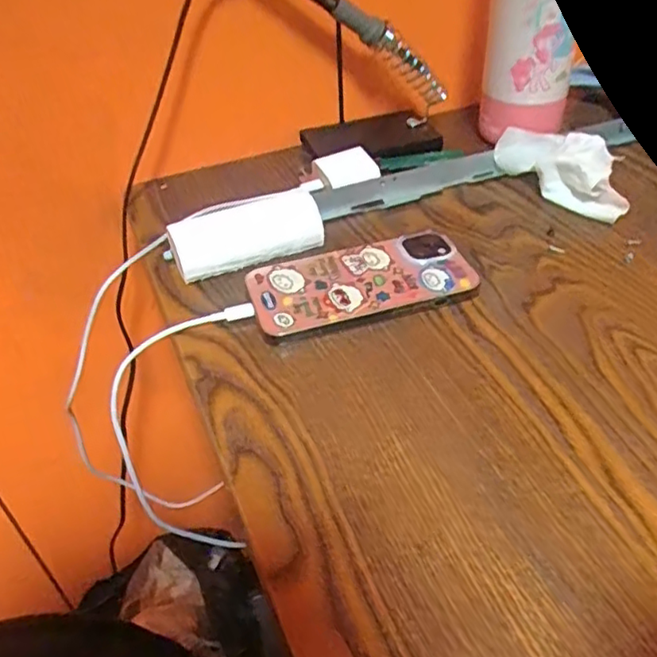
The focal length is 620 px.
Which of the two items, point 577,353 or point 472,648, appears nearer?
point 472,648

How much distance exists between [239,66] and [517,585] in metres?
0.434

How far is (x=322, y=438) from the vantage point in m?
0.322

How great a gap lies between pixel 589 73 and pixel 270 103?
0.970ft

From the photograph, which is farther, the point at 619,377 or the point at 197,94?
the point at 197,94

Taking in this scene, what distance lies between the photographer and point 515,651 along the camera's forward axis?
242 mm

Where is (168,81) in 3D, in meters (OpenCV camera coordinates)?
(-0.112, -0.172, 0.432)

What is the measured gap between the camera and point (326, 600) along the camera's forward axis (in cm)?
26.1

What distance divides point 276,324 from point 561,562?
0.195m

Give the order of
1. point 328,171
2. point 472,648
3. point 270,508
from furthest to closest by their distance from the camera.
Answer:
point 328,171
point 270,508
point 472,648

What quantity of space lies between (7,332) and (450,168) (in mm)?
468

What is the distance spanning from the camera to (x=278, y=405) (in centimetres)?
33.8

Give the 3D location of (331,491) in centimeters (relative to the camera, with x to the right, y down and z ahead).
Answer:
(0.2, 7.8, 29.9)

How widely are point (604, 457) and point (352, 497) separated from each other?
12.4cm

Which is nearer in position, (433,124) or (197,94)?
(197,94)

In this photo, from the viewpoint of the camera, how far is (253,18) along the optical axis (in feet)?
1.577

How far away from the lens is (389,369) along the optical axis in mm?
350

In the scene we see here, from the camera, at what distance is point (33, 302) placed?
632mm

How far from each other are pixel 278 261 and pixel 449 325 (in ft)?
0.396

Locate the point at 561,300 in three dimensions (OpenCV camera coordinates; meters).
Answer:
(0.145, -0.017, 0.387)

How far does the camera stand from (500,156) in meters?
0.493

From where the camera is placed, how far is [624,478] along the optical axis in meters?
0.295

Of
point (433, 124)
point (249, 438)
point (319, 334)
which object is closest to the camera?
point (249, 438)
